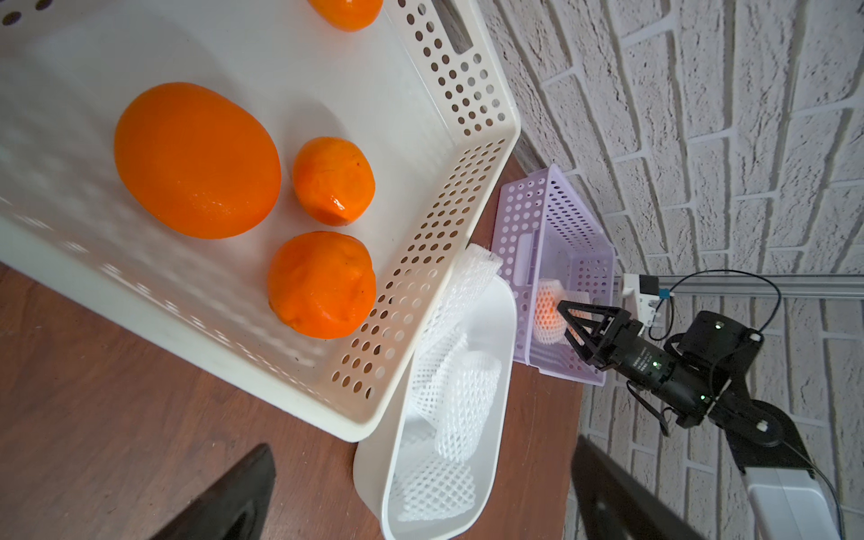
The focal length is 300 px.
Do I correct left or right to get aligned with the white basket located at [316, 79]?
=> left
Needed: the hand-frame displacement taking the fingertips to the fruit located at [334, 181].
=> 2.6 inches left; 1.9 inches up; 6.3 inches forward
Distance and direction, both horizontal and vertical, from the gripper's aim to the orange located at [196, 158]?
=> 4.6 inches left; 2.7 inches up
